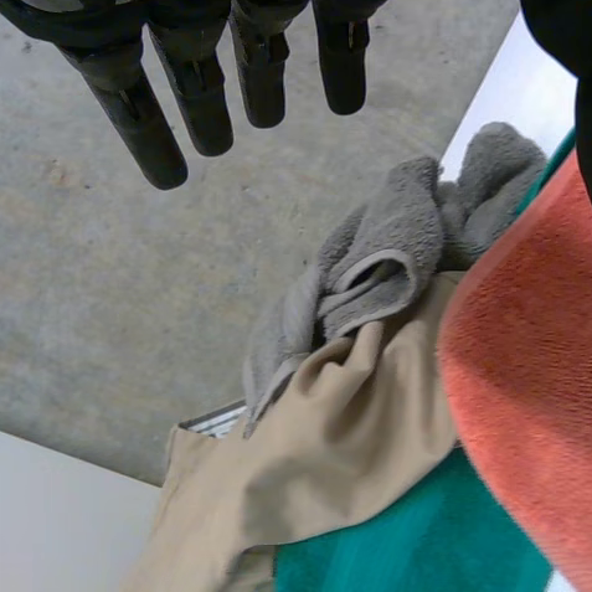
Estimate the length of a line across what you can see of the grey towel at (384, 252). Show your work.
True span ~ 26.4 cm
Edges: (246, 359), (531, 141)
Span in pixels = sqrt((531 - 246)**2 + (359 - 141)**2) = 359 px
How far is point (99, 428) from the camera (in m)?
0.632
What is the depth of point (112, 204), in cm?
58.7
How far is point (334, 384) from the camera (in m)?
0.246
